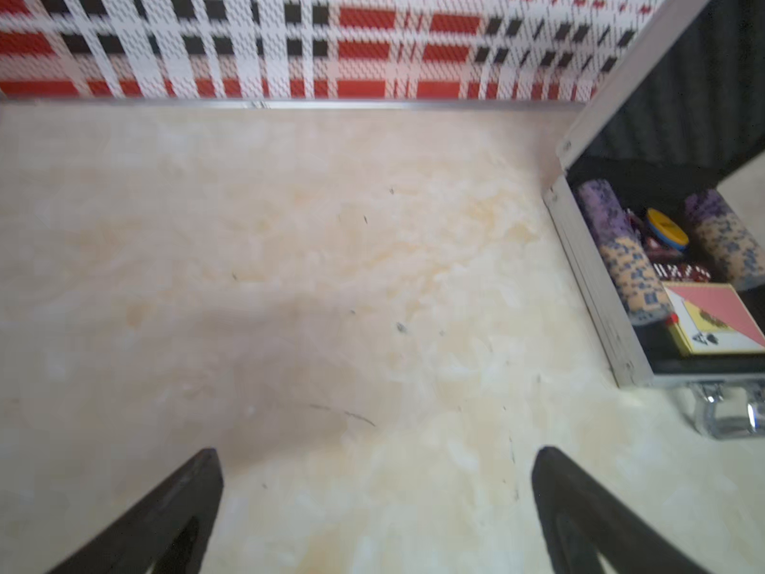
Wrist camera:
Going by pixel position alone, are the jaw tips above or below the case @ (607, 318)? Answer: below
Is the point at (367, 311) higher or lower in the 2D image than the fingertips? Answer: higher
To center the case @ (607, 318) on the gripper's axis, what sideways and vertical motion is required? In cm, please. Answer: right 20.6 cm, down 6.3 cm
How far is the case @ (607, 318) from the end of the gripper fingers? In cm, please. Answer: 27.7 cm
